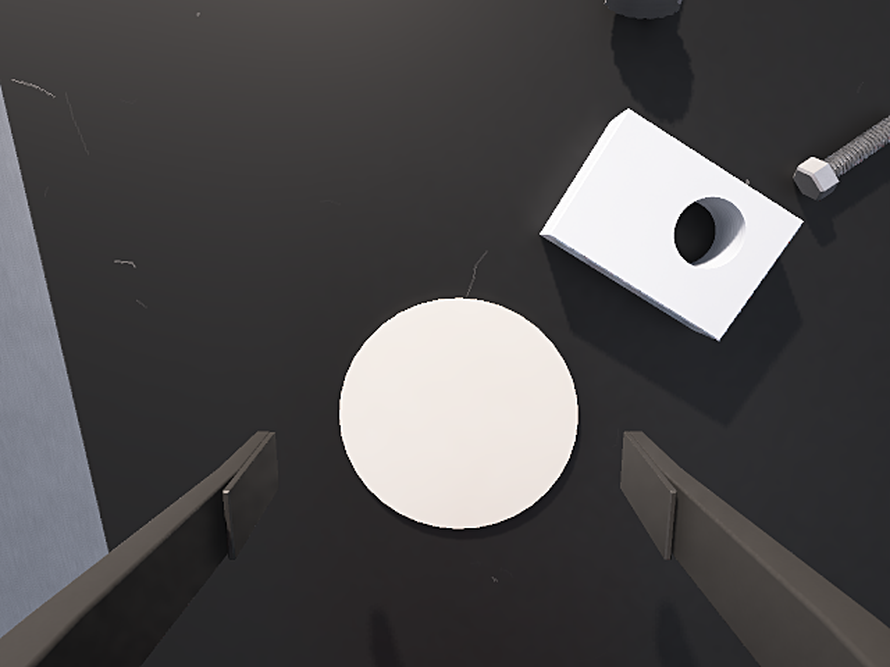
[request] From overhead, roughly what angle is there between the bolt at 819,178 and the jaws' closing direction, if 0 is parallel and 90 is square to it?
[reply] 35°.
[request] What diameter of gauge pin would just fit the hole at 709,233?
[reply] 2 centimeters.
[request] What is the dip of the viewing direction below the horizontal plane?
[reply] 80°.
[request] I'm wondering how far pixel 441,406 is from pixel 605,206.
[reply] 9 centimeters.
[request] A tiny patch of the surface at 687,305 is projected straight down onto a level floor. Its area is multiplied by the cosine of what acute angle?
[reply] 0°.
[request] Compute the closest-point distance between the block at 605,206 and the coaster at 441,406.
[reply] 3 centimeters.
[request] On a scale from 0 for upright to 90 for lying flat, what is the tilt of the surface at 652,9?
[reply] 0°.
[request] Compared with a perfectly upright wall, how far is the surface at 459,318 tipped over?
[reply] 90°.
